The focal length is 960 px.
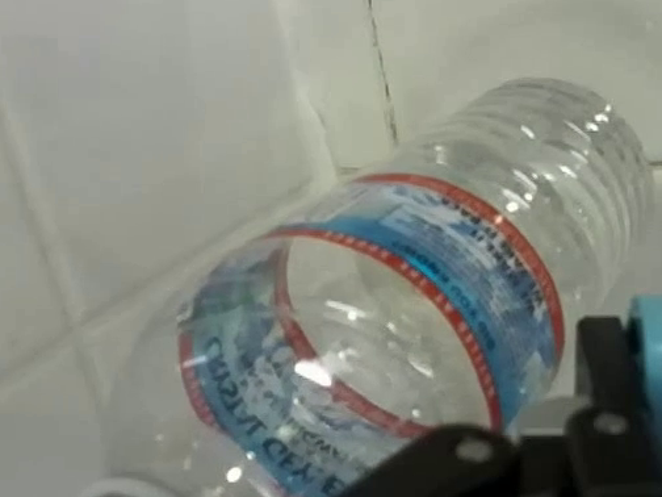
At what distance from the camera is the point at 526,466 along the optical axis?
0.123 m

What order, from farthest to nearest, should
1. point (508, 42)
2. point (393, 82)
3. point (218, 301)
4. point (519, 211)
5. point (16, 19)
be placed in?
point (393, 82)
point (508, 42)
point (16, 19)
point (519, 211)
point (218, 301)

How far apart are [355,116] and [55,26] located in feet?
0.338

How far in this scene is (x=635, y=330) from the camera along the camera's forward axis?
161 mm

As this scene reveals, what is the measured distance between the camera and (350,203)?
0.646 feet

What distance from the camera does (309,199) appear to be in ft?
1.076

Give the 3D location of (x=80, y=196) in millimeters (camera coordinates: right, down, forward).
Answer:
(-61, -13, 252)

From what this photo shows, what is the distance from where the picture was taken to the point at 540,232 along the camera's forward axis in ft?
0.696

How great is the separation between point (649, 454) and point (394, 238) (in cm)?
7.8

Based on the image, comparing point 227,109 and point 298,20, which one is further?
point 298,20

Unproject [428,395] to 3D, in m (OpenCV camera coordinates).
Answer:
(0.017, 0.026, 0.169)

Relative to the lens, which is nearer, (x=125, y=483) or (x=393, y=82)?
(x=125, y=483)

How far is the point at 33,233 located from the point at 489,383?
12.0 cm

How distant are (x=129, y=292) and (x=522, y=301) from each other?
0.376 ft

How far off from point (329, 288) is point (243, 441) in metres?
0.031

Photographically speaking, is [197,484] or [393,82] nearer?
[197,484]

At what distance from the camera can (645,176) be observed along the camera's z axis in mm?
264

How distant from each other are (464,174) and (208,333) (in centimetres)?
7.7

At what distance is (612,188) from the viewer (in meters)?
0.245

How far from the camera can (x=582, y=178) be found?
236 millimetres

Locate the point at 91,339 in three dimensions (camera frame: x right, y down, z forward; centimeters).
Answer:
(-5.9, 2.3, 25.4)

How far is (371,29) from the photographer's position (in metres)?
0.304

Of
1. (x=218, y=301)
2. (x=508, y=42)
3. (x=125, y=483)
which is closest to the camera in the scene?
(x=125, y=483)
